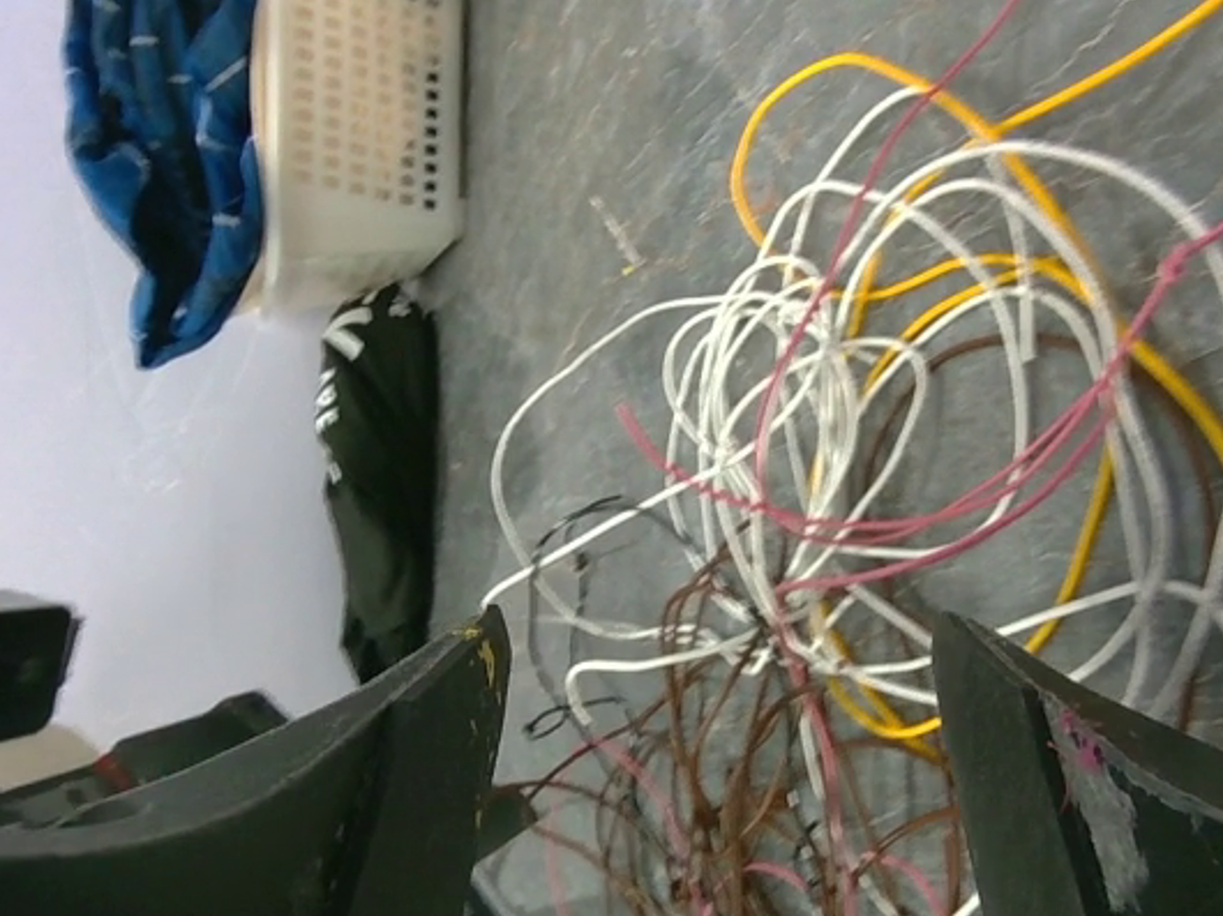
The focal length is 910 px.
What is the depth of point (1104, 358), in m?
0.15
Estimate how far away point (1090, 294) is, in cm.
15.0
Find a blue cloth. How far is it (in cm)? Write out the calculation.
Position in the image: (155, 47)
Edge pixels: (71, 160), (253, 161)
Span in the image = √((253 - 71)² + (161 - 160)²) = 182 px
Real span ≈ 8.5 cm
Distance from the camera = focal length · real span / span in the image = 910 · 8.5 / 182 = 42.5 cm
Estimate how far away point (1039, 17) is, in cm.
17.1
